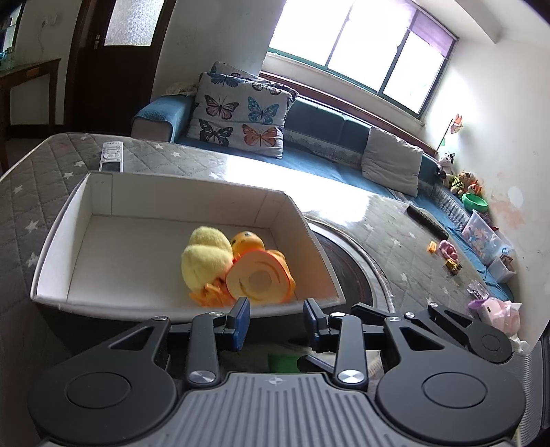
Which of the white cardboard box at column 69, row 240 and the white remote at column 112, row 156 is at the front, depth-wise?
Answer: the white cardboard box
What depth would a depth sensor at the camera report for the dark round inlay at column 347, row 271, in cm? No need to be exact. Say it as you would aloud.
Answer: forty centimetres
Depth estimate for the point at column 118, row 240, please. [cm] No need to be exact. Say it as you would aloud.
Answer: twenty-seven centimetres
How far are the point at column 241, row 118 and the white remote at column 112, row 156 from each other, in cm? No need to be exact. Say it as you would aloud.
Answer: one hundred twenty-two centimetres
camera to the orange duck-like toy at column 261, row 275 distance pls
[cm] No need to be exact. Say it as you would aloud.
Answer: twenty-three centimetres
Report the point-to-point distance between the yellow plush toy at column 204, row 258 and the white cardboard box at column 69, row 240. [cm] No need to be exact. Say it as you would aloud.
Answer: fifteen centimetres
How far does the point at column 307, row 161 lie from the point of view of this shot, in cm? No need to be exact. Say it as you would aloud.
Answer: one hundred seventy centimetres
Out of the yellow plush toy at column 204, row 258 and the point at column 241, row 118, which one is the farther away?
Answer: the point at column 241, row 118
